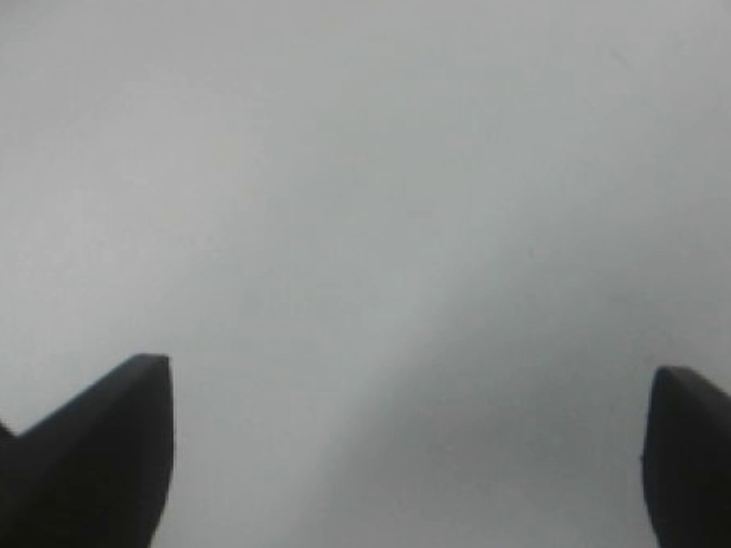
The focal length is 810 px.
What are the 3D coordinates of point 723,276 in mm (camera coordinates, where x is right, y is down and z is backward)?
(134, 1, -298)

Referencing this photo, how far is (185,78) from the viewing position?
0.295 metres

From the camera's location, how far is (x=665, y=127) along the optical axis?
0.301 metres

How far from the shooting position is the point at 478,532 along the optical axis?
0.946 feet

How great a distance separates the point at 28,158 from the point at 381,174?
4.87 inches

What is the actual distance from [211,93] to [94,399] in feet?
0.699

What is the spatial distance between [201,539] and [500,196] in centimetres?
15.6

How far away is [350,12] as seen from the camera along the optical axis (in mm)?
298

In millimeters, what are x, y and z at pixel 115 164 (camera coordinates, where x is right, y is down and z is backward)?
(-88, -39, -293)

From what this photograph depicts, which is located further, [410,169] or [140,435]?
[410,169]

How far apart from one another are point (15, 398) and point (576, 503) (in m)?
0.195

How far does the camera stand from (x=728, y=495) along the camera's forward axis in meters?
0.103

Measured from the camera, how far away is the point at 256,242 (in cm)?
29.2

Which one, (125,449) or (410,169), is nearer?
(125,449)

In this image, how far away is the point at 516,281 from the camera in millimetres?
294

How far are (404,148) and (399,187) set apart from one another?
1.5cm

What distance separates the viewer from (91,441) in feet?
0.295

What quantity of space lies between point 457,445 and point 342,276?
72 millimetres

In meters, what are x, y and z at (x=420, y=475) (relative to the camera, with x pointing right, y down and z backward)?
(0.020, 0.070, -0.289)

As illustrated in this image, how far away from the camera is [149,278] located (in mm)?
291
